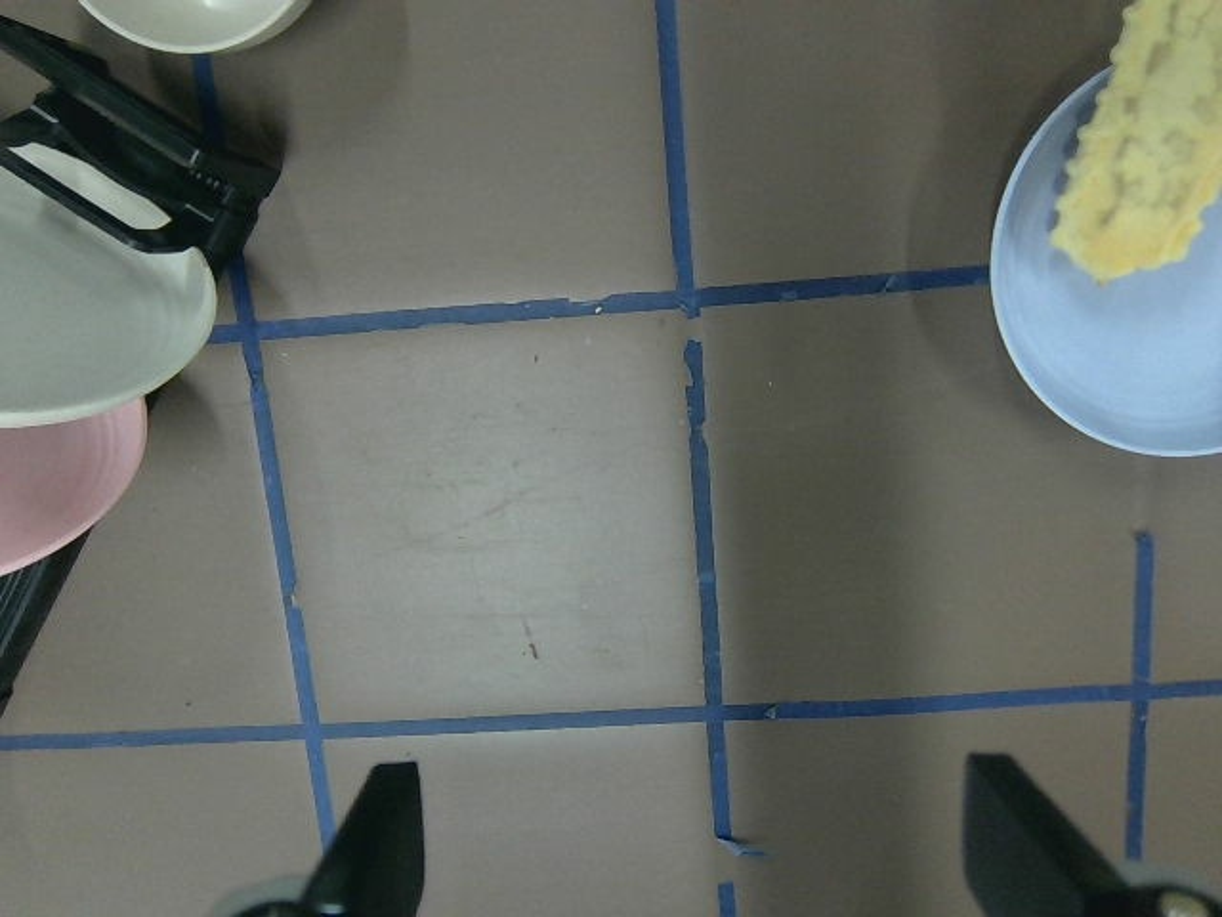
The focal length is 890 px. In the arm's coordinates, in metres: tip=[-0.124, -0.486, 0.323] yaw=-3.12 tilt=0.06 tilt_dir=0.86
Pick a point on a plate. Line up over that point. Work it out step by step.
Plate: at (1121, 354)
Going straight down, the gripper lands at: (667, 469)
Gap right in the picture ~ 0.236 m
Gap up in the picture ~ 0.058 m
Picture right, in the arm's axes = (cos(yaw), sin(yaw)) = (cos(-3.12), sin(-3.12)) = (-1.000, -0.022)
Picture up, in the arm's axes = (-sin(yaw), cos(yaw)) = (0.022, -1.000)
Move = gap right * picture right + gap up * picture up = 0.236 * (-1.000, -0.022) + 0.058 * (0.022, -1.000) = (-0.235, -0.063) m
New position = tip + move = (-0.124, -0.486) + (-0.235, -0.063) = (-0.359, -0.549) m
Distance to move = sqrt((-0.235)**2 + (-0.063)**2) = 0.243 m
Already lined up (within 0.02 m)? 0.243 >= 0.02, so no
